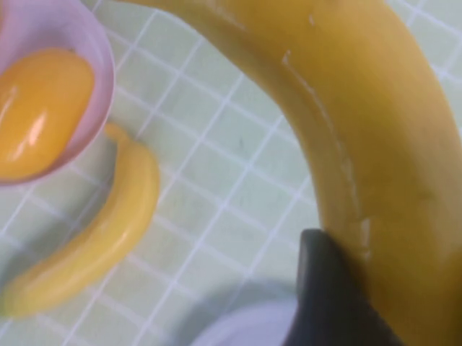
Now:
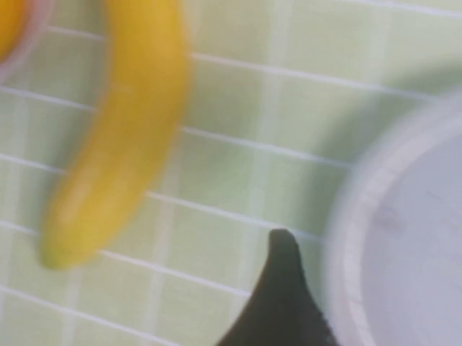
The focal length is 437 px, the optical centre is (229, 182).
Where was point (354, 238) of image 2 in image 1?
out of view
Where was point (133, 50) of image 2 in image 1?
[117, 210]
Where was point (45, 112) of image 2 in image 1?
[37, 212]
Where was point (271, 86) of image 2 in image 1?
[196, 250]
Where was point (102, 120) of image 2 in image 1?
[82, 247]
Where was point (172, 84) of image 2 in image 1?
[134, 238]
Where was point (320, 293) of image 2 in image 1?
out of view
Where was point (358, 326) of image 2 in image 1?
out of view
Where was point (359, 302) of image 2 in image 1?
out of view
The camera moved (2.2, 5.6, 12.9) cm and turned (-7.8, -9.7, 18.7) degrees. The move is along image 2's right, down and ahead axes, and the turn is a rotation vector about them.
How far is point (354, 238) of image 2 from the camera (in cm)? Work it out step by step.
Same point in image 1: out of view, so can't triangulate
Estimated depth ≈ 23.1 cm
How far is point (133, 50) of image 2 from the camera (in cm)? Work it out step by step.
Same point in image 1: (117, 210)
Lens distortion: small
Without the rotation = (117, 210) rotated by (7.8, 9.7, -18.7) degrees = (197, 173)
Shift in y = 173 - 50 = 123 px
Pixels from centre = 173 - 182 = -9 px
Depth = (focal length · move down - pixels from centre · move ahead) / shift = (437 · 5.6 - (-9) · 12.9) / 123 = (2447.2 - (-116.1)) / 123 = 2563.3 / 123 = 20.8 cm
